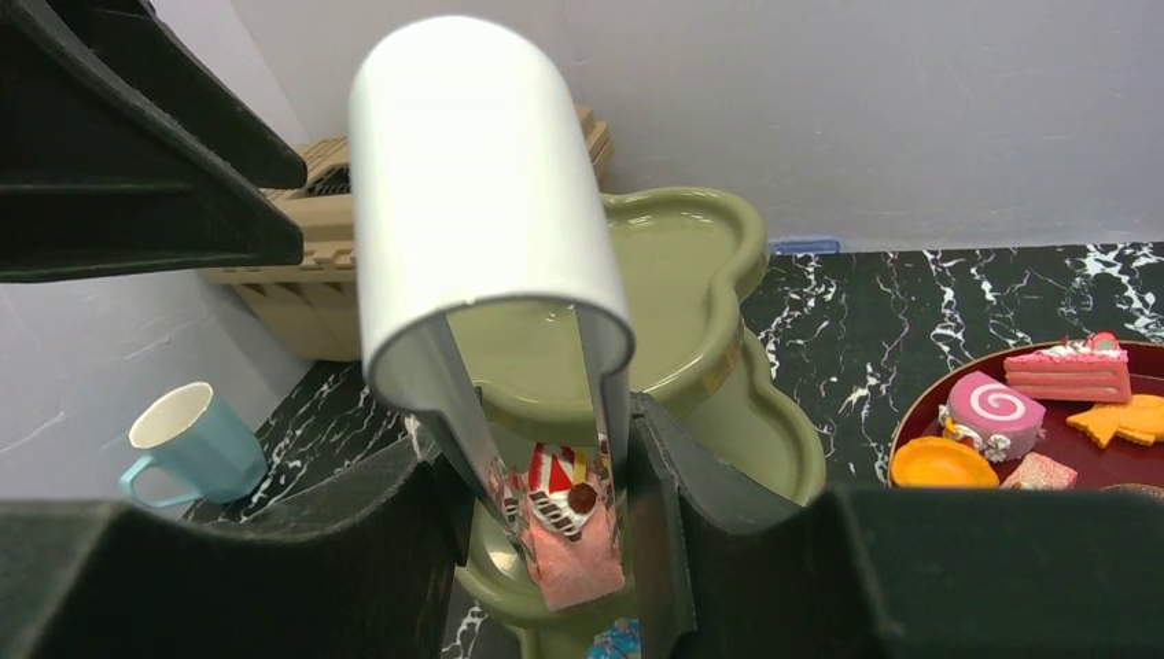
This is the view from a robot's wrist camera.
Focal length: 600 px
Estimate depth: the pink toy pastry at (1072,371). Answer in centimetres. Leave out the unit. 42.7
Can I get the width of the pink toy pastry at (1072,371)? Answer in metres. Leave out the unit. 0.043
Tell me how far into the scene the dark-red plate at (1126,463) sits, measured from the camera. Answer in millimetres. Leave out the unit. 400
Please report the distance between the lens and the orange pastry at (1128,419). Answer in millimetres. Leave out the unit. 407
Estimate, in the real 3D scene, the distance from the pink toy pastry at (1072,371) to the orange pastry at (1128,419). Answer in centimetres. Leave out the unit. 4.4
